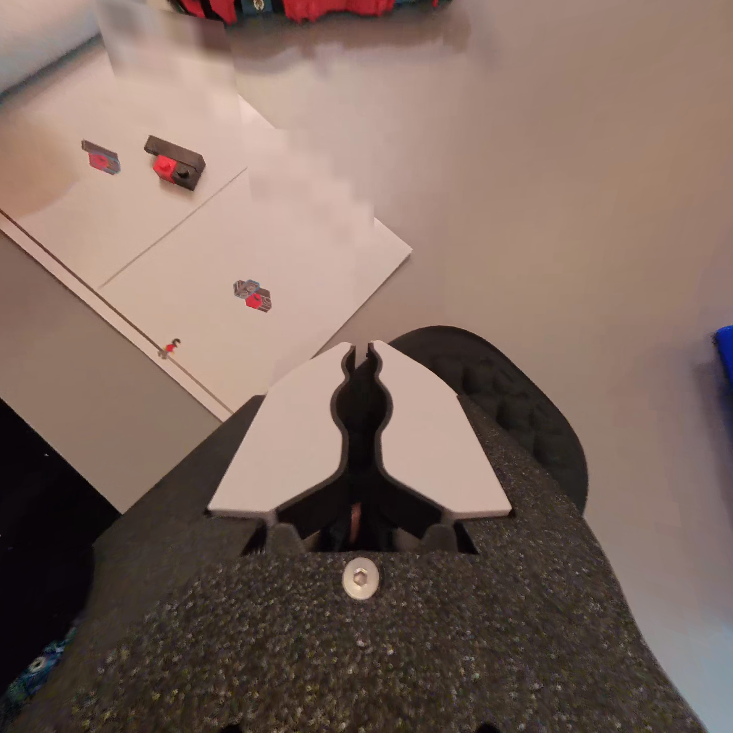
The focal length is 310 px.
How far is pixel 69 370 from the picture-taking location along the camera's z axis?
0.134m

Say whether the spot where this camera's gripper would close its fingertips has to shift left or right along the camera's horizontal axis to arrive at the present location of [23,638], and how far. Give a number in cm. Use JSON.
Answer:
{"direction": "left", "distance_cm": 19.0}

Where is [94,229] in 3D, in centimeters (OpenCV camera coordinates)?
(-12.6, -6.3, 14.2)

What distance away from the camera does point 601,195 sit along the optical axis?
0.189 meters

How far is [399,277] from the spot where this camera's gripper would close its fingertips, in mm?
46

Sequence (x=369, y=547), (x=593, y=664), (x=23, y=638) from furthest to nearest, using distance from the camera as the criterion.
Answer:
(x=23, y=638) → (x=369, y=547) → (x=593, y=664)

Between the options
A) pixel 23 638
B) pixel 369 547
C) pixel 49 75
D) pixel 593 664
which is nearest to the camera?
pixel 593 664

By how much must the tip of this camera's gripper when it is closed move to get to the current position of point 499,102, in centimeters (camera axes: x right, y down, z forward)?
(8.2, -15.2, 4.3)

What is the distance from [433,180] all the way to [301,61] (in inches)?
3.85

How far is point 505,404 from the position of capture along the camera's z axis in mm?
142

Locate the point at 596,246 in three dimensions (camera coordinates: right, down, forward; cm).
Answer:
(13.7, -7.2, 18.3)

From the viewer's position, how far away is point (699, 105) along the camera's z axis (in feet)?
0.692

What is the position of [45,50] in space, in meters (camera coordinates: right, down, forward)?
(-0.144, -0.142, 0.138)

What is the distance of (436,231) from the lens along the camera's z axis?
16.9cm

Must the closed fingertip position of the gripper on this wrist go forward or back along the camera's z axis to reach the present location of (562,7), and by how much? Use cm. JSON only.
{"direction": "forward", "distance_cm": 6.0}

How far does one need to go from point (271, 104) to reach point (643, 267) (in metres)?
0.233

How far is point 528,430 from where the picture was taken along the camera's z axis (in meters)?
0.142

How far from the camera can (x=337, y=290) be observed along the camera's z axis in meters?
0.156

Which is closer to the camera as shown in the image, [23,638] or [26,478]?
[26,478]

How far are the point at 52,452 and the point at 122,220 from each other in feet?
0.356

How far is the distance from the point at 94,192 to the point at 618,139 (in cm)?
30.0

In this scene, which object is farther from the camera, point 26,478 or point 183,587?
point 26,478

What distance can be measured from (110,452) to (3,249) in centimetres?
10.3

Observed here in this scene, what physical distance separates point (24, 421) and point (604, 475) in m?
0.276

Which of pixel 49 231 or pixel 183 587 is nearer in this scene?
pixel 183 587

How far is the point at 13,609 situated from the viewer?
0.159 meters

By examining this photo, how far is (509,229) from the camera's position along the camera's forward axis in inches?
6.94
